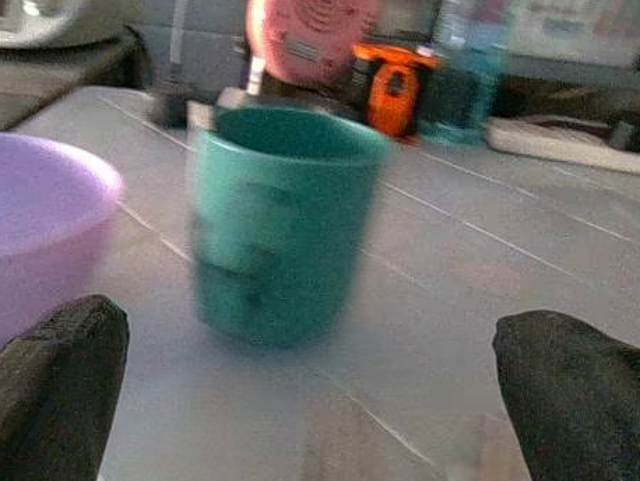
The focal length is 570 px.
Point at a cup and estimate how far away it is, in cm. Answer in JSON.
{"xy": [284, 176], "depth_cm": 18.9}
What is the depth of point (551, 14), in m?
0.587
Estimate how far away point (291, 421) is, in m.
0.216
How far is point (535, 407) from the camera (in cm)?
8.5
